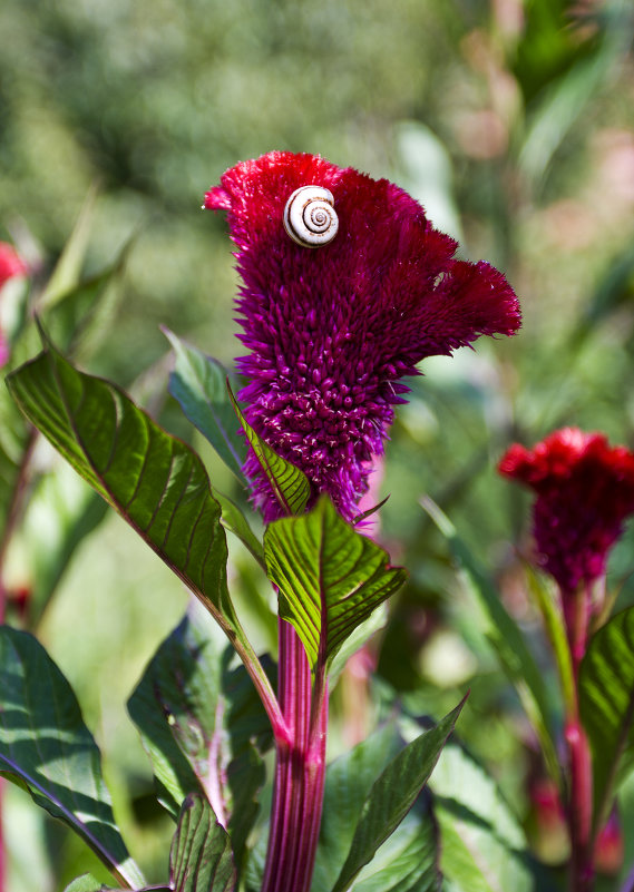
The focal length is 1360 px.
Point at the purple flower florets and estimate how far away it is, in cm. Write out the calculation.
Pixel: (342, 315)
Opposite edges: (339, 509), (349, 168)
Span in the image = √((349 − 339)² + (509 − 168)²) = 341 px
Real span ≈ 8.4 cm
Depth = focal length × real span / span in the image = 1360 × 8.4 / 341 = 33.5 cm
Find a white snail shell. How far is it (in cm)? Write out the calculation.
Pixel: (311, 216)
Opposite edges: (309, 186), (313, 246)
Span in the image = √((313 − 309)² + (246 − 186)²) = 60 px
Real span ≈ 1.4 cm
Depth = focal length × real span / span in the image = 1360 × 1.4 / 60 = 31.7 cm
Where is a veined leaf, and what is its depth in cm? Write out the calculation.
Pixel: (504, 640)
Opposite edges: (426, 498), (559, 787)
Span in the image = √((559 − 426)² + (787 − 498)²) = 318 px
Real span ≈ 10.7 cm
Depth = focal length × real span / span in the image = 1360 × 10.7 / 318 = 45.8 cm
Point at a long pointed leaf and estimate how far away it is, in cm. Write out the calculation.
Pixel: (137, 479)
Opposite edges: (40, 355), (278, 709)
Span in the image = √((278 − 40)² + (709 − 355)²) = 427 px
Real span ≈ 10.1 cm
Depth = focal length × real span / span in the image = 1360 × 10.1 / 427 = 32.2 cm
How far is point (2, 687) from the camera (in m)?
0.38
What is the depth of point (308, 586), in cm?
32.5
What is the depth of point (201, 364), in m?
0.41
